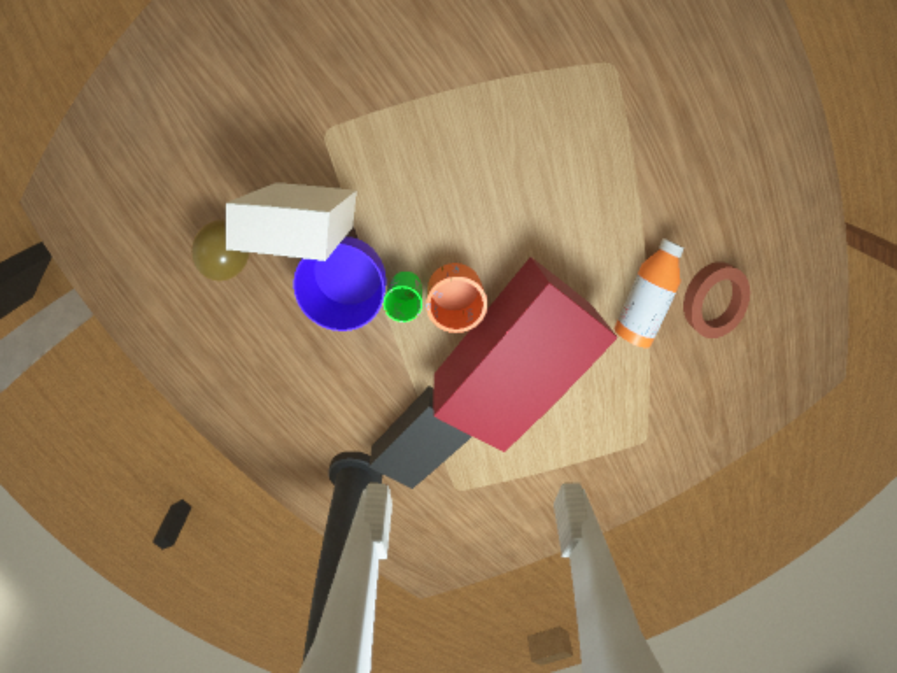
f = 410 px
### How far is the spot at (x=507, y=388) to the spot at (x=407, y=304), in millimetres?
155

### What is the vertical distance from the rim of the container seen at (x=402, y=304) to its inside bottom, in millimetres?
53

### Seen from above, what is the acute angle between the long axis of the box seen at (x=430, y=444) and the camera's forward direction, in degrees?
42

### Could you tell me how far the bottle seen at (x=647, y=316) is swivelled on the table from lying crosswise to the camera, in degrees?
75

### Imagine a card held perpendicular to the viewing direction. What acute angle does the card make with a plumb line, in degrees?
62

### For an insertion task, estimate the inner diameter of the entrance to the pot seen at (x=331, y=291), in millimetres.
99

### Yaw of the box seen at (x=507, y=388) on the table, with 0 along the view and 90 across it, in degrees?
39

